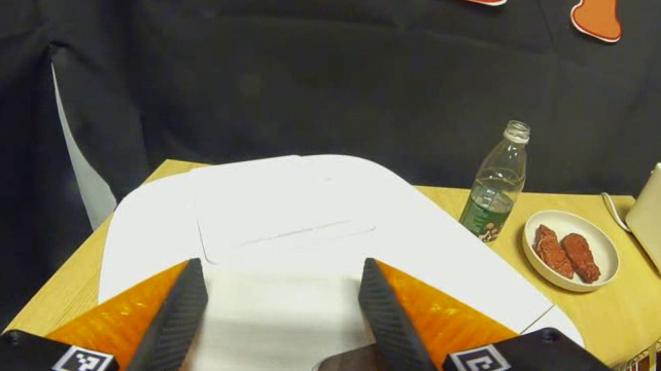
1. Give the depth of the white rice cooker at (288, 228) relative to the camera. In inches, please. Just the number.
8.1
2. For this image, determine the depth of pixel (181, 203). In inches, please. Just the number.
8.4
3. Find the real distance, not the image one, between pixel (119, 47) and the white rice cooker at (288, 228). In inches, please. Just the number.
26.3
